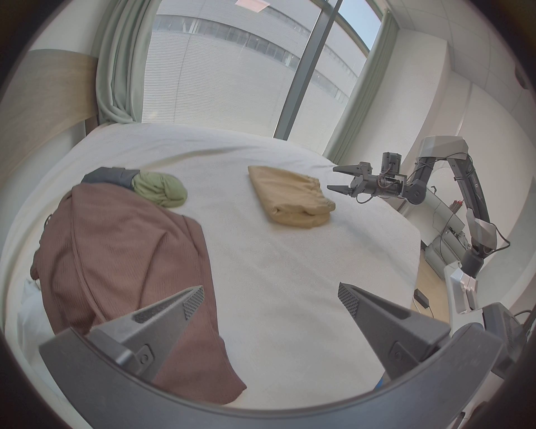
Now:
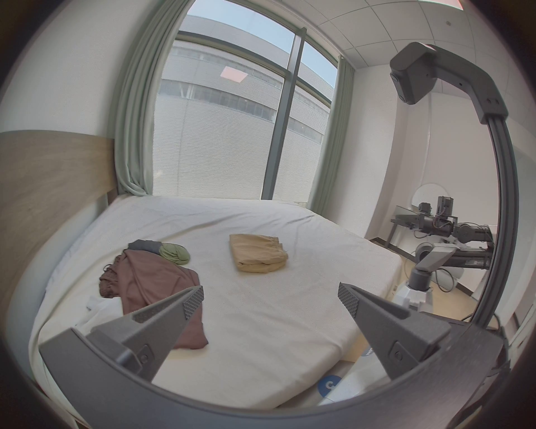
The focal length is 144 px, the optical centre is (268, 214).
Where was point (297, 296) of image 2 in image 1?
[355, 267]
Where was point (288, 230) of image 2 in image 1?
[317, 175]
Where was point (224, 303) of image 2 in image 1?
[258, 286]
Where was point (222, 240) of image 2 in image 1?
[237, 174]
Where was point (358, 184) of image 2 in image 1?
[382, 145]
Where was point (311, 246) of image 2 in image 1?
[347, 199]
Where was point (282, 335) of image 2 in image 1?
[355, 335]
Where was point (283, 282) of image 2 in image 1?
[334, 244]
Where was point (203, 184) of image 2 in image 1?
[206, 110]
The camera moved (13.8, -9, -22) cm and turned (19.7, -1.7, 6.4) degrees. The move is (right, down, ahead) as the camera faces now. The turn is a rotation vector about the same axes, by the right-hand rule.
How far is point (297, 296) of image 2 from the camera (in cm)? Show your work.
Match in image 1: (355, 267)
Lens distortion: too large to triangulate
Estimated depth: about 46.7 cm
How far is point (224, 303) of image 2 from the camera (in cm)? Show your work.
Match in image 1: (258, 286)
Lens distortion: too large to triangulate
Estimated depth: about 38.4 cm
